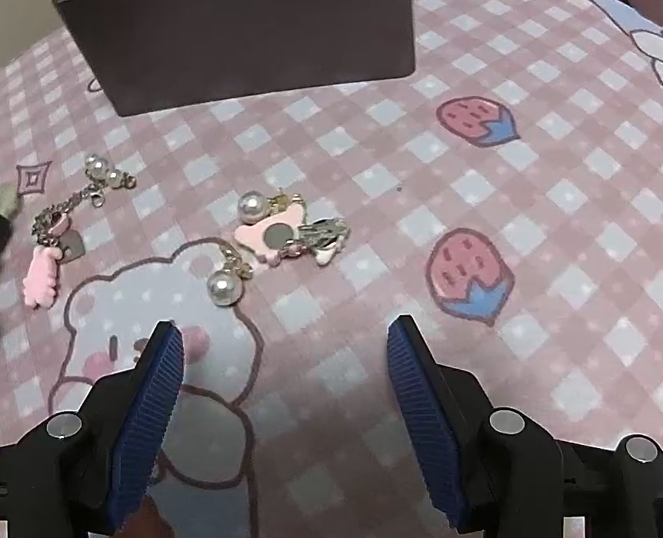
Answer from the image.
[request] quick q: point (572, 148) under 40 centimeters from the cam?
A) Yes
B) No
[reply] A) Yes
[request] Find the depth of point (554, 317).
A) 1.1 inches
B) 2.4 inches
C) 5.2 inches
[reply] C) 5.2 inches
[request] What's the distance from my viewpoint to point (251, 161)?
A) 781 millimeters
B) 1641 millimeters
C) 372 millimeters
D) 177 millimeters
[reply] D) 177 millimeters
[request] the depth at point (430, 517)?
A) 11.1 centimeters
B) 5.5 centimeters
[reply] A) 11.1 centimeters
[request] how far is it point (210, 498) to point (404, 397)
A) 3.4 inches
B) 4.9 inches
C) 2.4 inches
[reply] C) 2.4 inches
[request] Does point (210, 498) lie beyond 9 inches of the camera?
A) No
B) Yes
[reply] A) No
